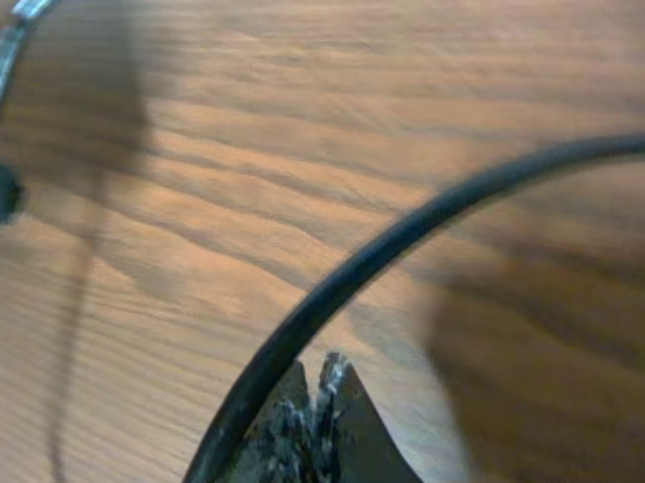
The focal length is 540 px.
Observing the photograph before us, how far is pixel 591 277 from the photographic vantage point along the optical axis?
0.124 m

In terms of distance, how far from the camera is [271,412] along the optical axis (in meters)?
0.075

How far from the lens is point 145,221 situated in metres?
0.187

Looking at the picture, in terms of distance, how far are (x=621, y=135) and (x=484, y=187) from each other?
1.31 inches

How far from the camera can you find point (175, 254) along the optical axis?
17.8cm

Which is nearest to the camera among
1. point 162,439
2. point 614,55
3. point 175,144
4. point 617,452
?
point 617,452

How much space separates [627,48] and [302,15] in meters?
0.101

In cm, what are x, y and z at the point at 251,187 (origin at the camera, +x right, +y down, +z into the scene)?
(-2.3, -1.8, 17.2)

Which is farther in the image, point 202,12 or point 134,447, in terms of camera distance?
point 202,12

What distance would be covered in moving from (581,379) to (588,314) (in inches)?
0.57

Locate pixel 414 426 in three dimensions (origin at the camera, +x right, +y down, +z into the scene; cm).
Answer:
(2.2, 4.4, 13.2)

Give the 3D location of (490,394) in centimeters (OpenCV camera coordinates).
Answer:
(3.9, 3.5, 12.7)

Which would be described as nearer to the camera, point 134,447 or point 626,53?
point 626,53

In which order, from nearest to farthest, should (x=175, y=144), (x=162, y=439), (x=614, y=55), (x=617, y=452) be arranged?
1. (x=617, y=452)
2. (x=614, y=55)
3. (x=162, y=439)
4. (x=175, y=144)

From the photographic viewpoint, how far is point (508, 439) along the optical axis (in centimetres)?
12.3

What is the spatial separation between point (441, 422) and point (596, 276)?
0.162ft

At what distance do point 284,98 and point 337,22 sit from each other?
0.031 metres

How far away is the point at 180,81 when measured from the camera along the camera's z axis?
19.9 centimetres

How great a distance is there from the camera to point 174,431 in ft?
0.525

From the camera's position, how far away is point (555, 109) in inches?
5.42

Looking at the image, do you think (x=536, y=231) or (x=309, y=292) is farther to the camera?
(x=309, y=292)

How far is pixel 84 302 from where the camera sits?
0.189m

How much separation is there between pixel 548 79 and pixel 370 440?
4.34 inches
